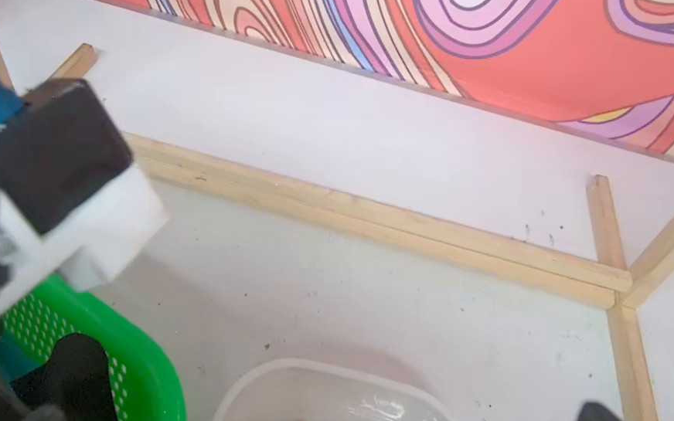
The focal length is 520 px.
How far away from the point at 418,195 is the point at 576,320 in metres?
0.176

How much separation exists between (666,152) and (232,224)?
53.9 centimetres

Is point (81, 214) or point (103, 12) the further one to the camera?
point (103, 12)

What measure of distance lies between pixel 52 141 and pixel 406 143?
0.487 m

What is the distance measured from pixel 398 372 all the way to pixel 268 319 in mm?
112

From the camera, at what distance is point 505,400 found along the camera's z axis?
42.9 cm

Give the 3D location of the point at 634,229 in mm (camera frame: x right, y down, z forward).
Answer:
(306, 14, 551)

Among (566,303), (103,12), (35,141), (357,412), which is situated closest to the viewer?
(35,141)

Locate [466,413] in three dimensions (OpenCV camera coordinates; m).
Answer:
(0.097, 0.140, 0.419)

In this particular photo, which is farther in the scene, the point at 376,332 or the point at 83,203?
the point at 376,332

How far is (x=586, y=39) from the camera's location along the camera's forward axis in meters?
0.582

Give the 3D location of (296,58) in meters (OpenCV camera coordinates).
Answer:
(-0.054, -0.187, 0.655)

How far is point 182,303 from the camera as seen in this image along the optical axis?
0.443m

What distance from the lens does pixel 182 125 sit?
56.2 cm

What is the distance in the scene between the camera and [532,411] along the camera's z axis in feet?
1.401

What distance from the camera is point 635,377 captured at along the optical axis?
0.431 m

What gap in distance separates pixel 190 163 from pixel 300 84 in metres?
0.199

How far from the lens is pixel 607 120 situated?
2.107 feet

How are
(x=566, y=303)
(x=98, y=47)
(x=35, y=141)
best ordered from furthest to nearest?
(x=98, y=47) > (x=566, y=303) > (x=35, y=141)

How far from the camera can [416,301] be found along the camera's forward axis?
0.470 meters

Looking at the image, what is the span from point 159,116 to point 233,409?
1.108ft

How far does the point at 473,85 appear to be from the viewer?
0.658m

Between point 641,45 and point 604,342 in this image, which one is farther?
point 641,45
